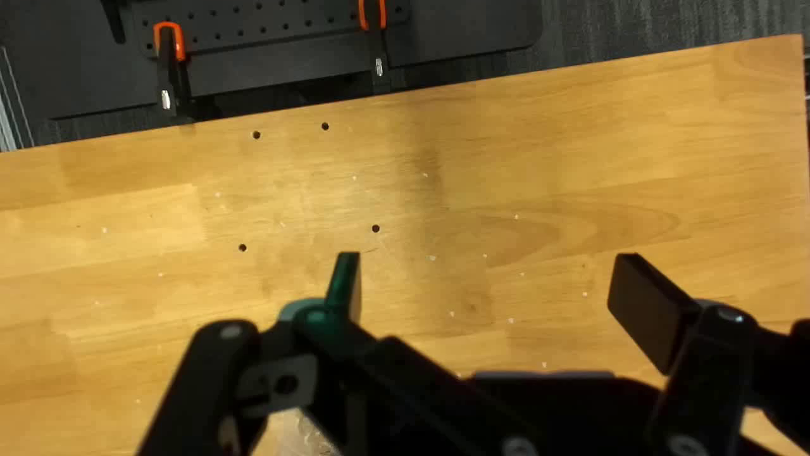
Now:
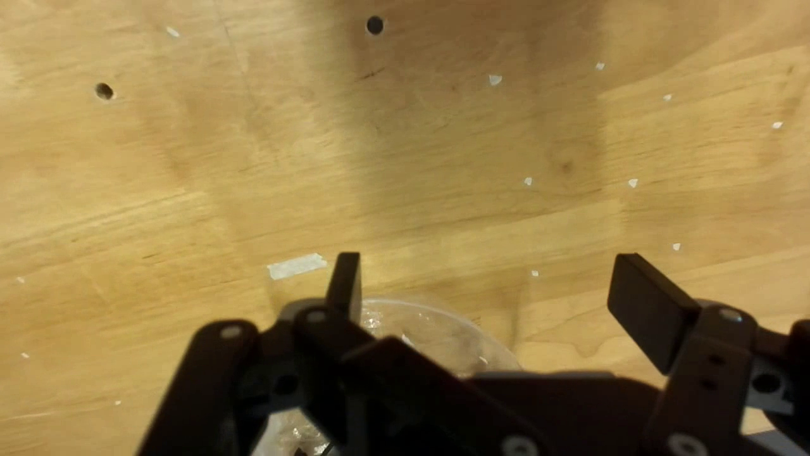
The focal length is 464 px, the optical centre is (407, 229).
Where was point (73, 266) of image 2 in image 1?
hidden
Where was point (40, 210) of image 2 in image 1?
[187, 305]
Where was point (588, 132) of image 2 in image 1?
[482, 288]
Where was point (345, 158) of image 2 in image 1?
hidden
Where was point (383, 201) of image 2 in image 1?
[371, 317]
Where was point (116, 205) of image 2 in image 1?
[227, 306]
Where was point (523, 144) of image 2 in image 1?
[448, 292]
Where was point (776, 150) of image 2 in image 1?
[589, 308]
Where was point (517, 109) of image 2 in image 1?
[444, 274]
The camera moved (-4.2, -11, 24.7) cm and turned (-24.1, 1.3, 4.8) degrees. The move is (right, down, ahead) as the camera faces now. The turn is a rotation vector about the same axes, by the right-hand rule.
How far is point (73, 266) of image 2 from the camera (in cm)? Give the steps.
In image 1: hidden, so can't triangulate
Estimated depth ≈ 32.5 cm
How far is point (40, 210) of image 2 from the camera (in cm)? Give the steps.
In image 1: (187, 305)
Lens distortion: small
Corrected for the turn = (187, 305) rotated by (24.1, -1.3, -4.8) degrees = (170, 126)
Shift in x = 170 − 40 = 130 px
Pixels from centre = 170 − 407 = -237 px
Depth = (focal length × move right − pixels from centre × move ahead) ÷ shift = (464 × (-4.2) − (-237) × 24.7) ÷ 130 = (-1948.8 − (-5853.9)) ÷ 130 = 3905.1 ÷ 130 = 30.0 cm
